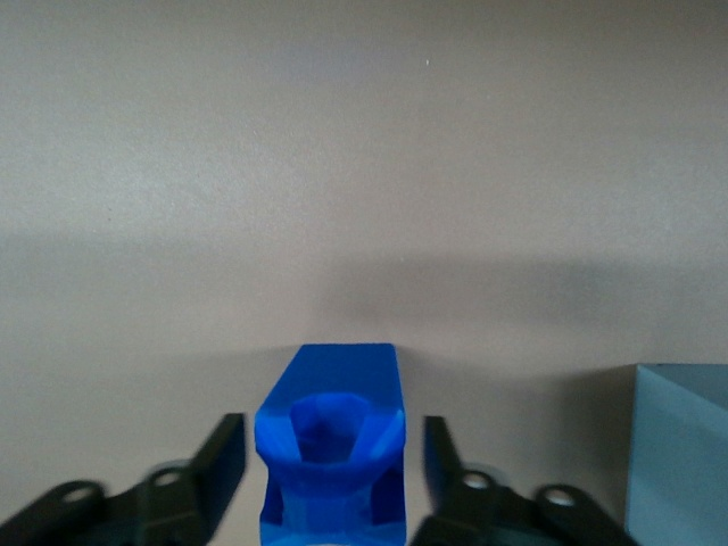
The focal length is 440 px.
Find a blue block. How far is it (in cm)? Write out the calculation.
Location: (330, 421)
Endpoints: (256, 446), (404, 444)
Size in pixels = √((404 − 256)² + (446 − 444)²) = 148 px
Physical size ≈ 4.3 cm
Distance from the camera = focal length × physical size ÷ size in pixels = 440 × 4.3 ÷ 148 = 12.8 cm
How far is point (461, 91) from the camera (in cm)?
19.7
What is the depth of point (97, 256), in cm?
20.7
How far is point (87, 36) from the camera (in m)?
0.198
